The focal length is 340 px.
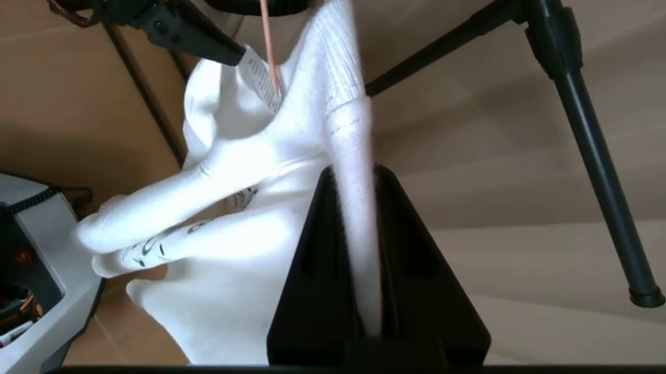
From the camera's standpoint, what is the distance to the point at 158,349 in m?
1.072

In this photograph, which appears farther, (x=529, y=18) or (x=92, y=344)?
(x=92, y=344)

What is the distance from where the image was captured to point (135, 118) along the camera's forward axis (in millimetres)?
1091

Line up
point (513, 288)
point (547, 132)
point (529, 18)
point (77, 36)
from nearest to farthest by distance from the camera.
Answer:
point (529, 18), point (547, 132), point (513, 288), point (77, 36)

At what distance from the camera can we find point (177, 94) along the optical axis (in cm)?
116.9

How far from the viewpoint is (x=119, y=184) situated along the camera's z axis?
3.439 feet

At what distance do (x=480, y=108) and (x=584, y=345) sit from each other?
0.520 m

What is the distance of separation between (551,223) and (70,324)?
1076mm

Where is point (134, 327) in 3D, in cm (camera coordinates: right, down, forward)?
(-61.4, 44.5, 104.1)

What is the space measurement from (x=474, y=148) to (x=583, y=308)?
0.364 meters

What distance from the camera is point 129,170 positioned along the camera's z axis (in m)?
1.066

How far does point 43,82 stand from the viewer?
3.151 ft

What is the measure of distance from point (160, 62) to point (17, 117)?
0.438m

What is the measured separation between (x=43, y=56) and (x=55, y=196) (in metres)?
0.491

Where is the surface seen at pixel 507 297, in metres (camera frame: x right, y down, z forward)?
(0.410, 0.256, 0.763)

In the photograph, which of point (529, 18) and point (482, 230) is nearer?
point (529, 18)

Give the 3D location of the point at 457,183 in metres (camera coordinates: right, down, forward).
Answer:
(0.282, -0.008, 0.736)

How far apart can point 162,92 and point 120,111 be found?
0.150 meters

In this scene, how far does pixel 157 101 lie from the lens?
1.132 metres

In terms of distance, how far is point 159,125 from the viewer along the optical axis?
3.707 ft

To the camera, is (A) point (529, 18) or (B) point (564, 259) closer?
(A) point (529, 18)

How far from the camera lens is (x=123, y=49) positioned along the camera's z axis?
108.5 cm

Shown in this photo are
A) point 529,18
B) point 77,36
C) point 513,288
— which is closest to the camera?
point 529,18
